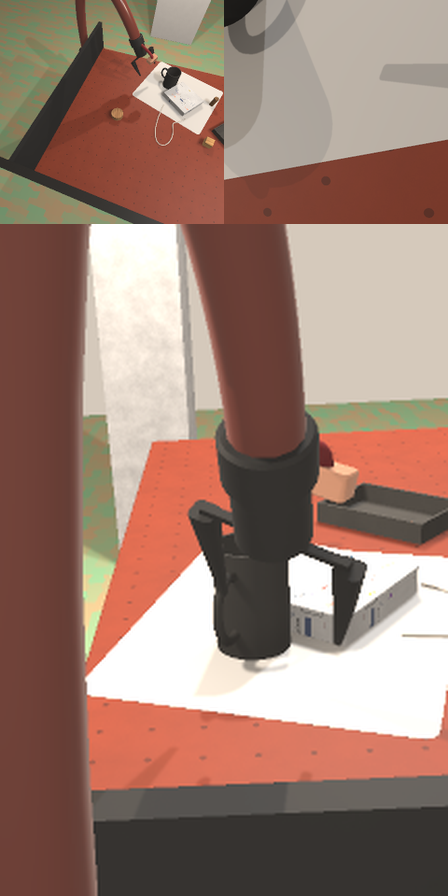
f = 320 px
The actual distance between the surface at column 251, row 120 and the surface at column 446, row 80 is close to 119 mm.
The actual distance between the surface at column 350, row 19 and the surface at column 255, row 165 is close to 108 mm.
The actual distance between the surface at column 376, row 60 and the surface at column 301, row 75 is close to 46 mm.
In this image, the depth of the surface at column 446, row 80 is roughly 185 mm.
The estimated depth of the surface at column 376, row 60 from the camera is 190 mm.
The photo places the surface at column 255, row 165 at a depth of 204 mm.
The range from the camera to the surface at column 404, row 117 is 189 mm.
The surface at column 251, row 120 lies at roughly 203 mm from the camera.
